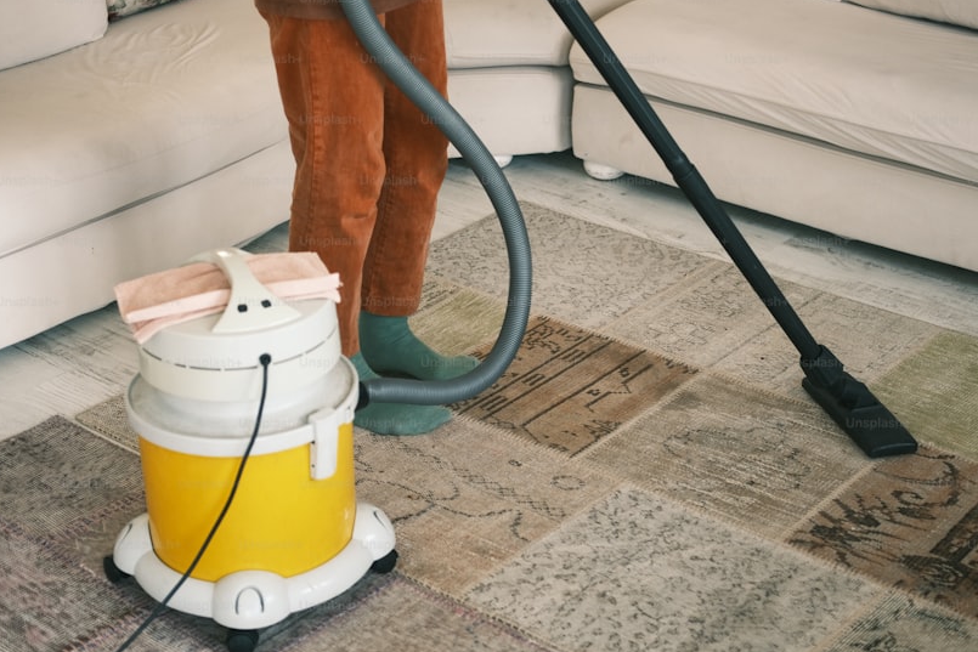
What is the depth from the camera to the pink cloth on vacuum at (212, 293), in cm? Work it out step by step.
Edges: (122, 319), (335, 273)
True span parallel to the image plane ≈ 26.3 cm
Span in the image = √((335 - 122)² + (319 - 273)²) = 218 px
Focal length ≈ 1350 px
Distance = focal length × true span / span in the image = 1350 × 26.3 / 218 = 162.9 cm
